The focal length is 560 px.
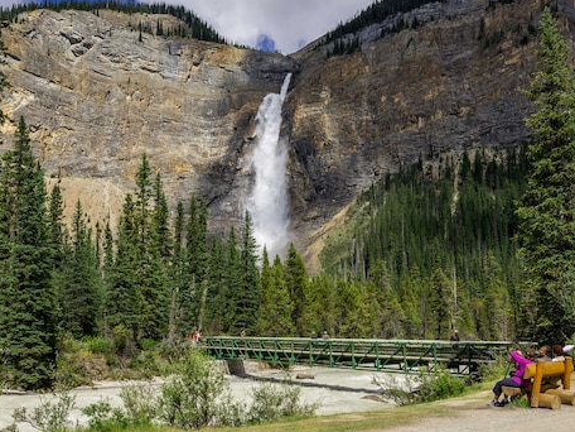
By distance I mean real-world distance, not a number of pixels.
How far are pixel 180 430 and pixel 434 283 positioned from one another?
226 ft

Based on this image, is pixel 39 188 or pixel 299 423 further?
pixel 39 188

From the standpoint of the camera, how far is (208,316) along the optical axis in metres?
63.0

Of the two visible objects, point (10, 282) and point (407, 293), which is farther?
point (407, 293)

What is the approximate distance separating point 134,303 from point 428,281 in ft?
147

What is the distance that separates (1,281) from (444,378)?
23.2 meters

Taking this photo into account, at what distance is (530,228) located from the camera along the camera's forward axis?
22388 millimetres

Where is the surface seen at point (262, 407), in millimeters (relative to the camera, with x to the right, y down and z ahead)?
(-597, 4568, 13408)

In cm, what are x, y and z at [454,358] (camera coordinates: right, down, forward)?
(732, 623, 2488)

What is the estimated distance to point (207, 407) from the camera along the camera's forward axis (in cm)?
1254

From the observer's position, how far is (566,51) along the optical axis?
75.7ft

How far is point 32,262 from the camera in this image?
98.4 feet

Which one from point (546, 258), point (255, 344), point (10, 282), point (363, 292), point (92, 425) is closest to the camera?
point (92, 425)

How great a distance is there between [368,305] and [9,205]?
148ft

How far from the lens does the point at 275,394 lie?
13647mm

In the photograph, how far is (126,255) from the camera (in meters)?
51.5

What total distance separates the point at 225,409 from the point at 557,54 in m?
20.0

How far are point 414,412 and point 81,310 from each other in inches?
1766

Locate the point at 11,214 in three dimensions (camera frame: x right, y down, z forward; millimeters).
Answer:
(-16271, -105, 32244)

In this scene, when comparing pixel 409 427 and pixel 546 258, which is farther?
pixel 546 258

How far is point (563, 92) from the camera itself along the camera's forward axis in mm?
23009

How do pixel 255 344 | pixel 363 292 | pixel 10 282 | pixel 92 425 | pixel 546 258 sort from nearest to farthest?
pixel 92 425 < pixel 546 258 < pixel 10 282 < pixel 255 344 < pixel 363 292

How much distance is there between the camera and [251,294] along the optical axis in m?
60.1
